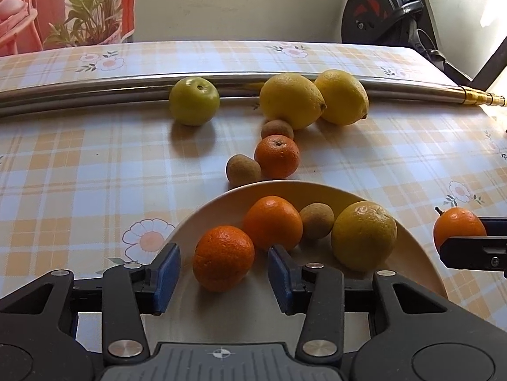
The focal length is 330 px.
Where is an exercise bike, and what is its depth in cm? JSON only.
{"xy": [396, 6], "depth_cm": 100.4}
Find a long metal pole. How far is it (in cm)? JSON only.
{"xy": [52, 99], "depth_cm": 30.4}
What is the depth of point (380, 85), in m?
0.380
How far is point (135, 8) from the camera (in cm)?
121.4
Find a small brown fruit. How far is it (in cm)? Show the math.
Location: (317, 221)
Edges: (315, 203), (321, 238)
Apparent size = sqrt((321 - 315)^2 + (238 - 203)^2) = 36 px
Physical size: about 2.5 cm
Distance from the camera = focal length * physical size / apparent size = 330 * 2.5 / 36 = 22.9 cm
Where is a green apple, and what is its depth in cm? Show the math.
Location: (194, 100)
Edges: (169, 101), (219, 101)
Apparent size = 219 - 169 = 50 px
Physical size: about 4.7 cm
Distance from the camera = focal length * physical size / apparent size = 330 * 4.7 / 50 = 31.0 cm
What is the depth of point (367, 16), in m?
1.178
